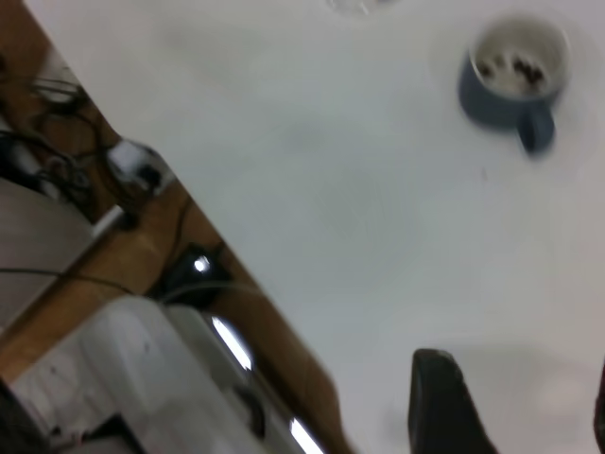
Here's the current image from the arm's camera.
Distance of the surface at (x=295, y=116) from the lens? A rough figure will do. 0.60 meters
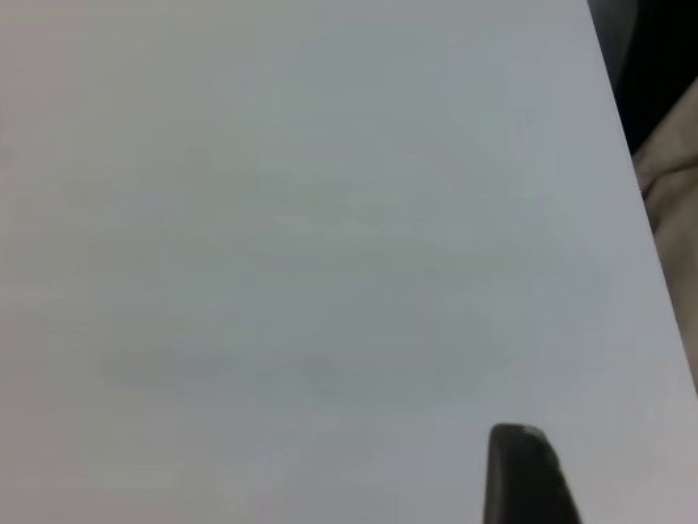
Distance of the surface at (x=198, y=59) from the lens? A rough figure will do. 0.62 meters
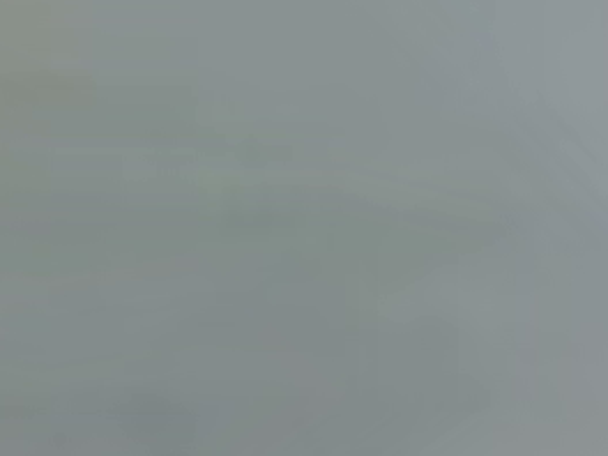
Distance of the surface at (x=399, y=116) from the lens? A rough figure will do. 0.58 meters
